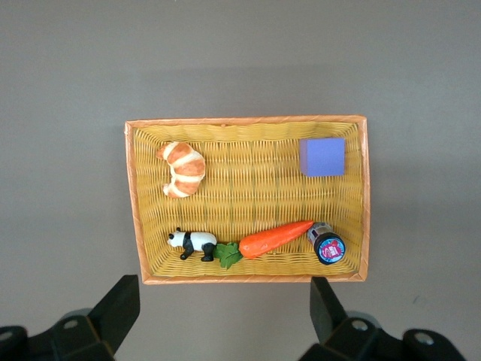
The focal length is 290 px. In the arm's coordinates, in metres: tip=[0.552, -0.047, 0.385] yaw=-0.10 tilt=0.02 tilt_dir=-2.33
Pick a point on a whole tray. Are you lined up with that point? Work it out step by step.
Whole tray: pixel (248, 279)
Spot straight below the gripper: (240, 195)
Gap right in the image ≈ 0.012 m
Gap up in the image ≈ -0.141 m
Image right, in the arm's axes = (cos(yaw), sin(yaw)) = (cos(-0.10), sin(-0.10)) = (0.995, -0.100)
Image up, in the arm's axes = (-sin(yaw), cos(yaw)) = (0.100, 0.995)
Move = gap right × image right + gap up × image up = 0.012 × (0.995, -0.100) + (-0.141) × (0.100, 0.995) = (-0.002, -0.141) m
Goal = tip + move = (0.552, -0.047) + (-0.002, -0.141) = (0.550, -0.188) m
Length of the move = √((-0.002)² + (-0.141)²) = 0.141 m
Lined up (within 0.02 m)? 0.141 ≥ 0.02, so no
